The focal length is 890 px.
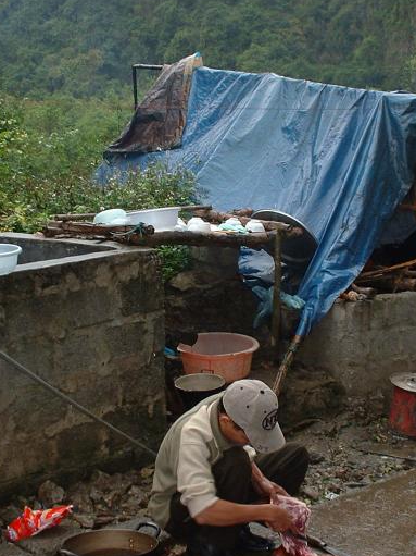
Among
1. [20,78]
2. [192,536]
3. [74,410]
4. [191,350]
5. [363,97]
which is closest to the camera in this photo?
[192,536]

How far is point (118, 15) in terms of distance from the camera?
108 feet

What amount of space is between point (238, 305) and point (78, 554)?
419 centimetres

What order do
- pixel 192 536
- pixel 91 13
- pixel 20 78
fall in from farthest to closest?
pixel 91 13 > pixel 20 78 > pixel 192 536

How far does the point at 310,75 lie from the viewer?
2779 cm

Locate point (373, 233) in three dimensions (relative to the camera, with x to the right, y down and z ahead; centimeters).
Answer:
(146, -39, 787)

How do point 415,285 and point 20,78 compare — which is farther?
point 20,78

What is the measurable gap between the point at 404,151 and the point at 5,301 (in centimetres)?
425

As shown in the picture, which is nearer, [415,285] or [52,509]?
[52,509]

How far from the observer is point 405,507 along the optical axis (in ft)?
18.9

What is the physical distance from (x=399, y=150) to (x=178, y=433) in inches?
174

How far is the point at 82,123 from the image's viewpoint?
721 inches

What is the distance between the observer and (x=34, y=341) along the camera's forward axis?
5.38 metres

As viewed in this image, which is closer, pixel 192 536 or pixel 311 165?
pixel 192 536

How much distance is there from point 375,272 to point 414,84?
2083cm

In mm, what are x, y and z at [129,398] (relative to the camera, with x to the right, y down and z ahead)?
(-521, 804, 5964)

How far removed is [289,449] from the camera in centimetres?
490

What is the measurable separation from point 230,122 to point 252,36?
19.8 meters

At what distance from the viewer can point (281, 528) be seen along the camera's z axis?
14.4ft

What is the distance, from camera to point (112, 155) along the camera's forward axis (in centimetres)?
1183

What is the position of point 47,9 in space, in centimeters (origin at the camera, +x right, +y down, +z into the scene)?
(-588, -982, 3290)

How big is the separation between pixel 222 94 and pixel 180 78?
859mm

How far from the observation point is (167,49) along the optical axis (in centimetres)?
3018
